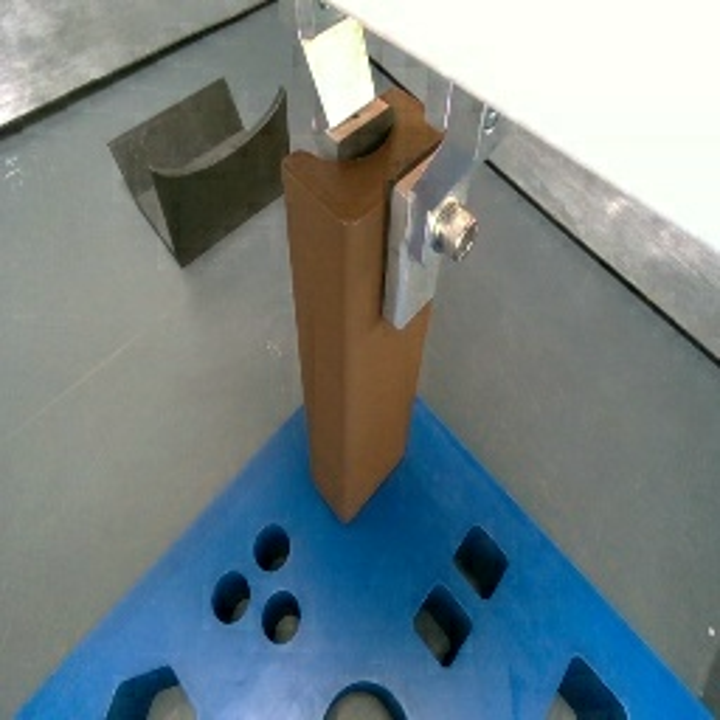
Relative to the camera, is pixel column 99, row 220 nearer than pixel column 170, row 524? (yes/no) no
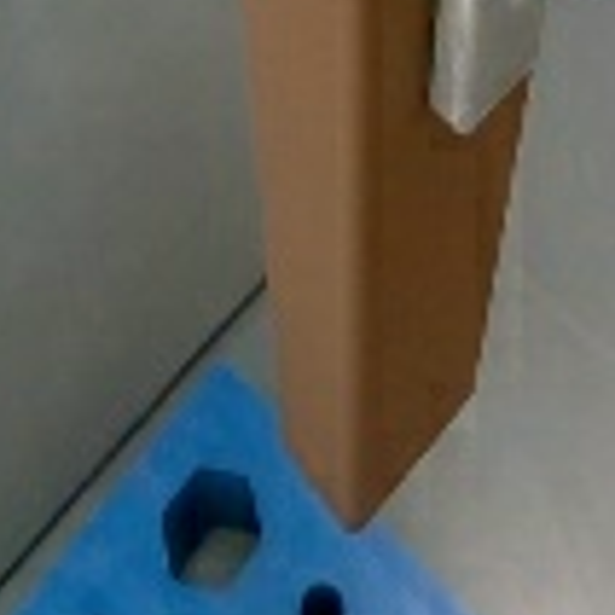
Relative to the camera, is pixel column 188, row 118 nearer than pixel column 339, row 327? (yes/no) no
